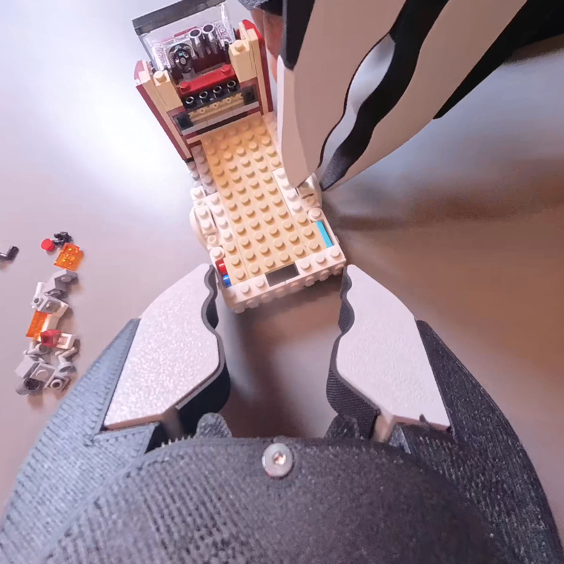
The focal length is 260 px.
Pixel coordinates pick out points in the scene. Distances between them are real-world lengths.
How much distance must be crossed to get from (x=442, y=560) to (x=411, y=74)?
0.431 feet

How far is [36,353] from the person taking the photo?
0.148 m

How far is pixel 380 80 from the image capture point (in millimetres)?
183

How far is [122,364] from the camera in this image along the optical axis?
0.238ft

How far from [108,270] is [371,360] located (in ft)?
0.539

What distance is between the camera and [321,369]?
135 mm

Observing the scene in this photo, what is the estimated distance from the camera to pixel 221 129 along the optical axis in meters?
0.159

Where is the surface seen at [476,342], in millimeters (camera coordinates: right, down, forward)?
(98, 31, 131)

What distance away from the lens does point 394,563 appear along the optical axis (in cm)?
3.8

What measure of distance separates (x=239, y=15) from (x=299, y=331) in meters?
0.265

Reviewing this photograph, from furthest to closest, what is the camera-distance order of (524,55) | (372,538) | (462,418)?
(524,55), (462,418), (372,538)

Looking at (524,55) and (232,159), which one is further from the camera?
(524,55)

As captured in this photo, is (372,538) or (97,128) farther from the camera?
(97,128)

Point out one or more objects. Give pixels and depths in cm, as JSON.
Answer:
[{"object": "lego truck build", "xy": [258, 209], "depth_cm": 14.3}]

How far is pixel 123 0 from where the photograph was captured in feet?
0.778

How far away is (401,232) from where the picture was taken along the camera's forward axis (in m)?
0.151

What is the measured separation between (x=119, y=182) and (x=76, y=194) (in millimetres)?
33

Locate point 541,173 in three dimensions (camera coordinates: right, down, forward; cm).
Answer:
(15.2, -6.3, 15.3)
